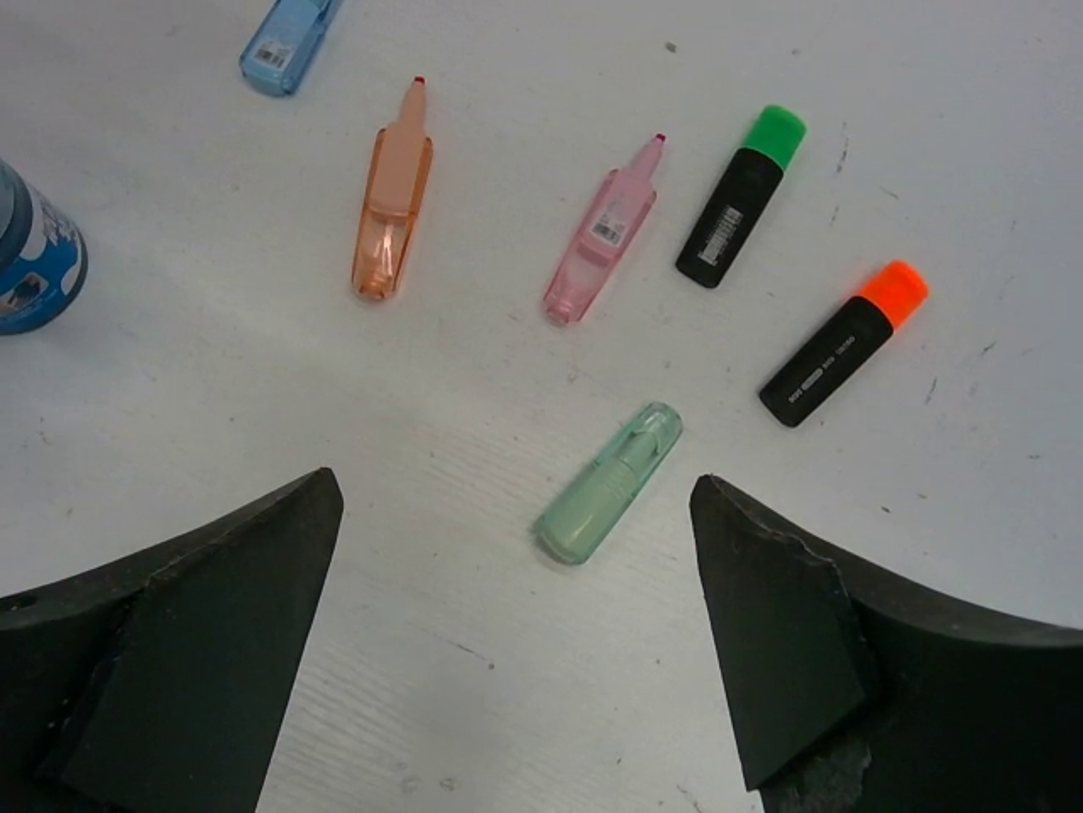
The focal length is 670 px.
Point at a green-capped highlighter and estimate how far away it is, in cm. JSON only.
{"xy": [572, 525], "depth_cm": 28.4}
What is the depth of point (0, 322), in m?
0.267
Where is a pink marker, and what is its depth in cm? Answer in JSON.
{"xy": [626, 195], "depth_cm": 32.2}
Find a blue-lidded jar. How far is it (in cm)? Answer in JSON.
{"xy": [43, 253], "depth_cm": 26.1}
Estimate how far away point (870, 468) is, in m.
0.323
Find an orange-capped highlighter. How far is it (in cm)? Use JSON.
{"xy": [396, 173], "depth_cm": 30.8}
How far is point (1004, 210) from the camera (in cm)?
36.7
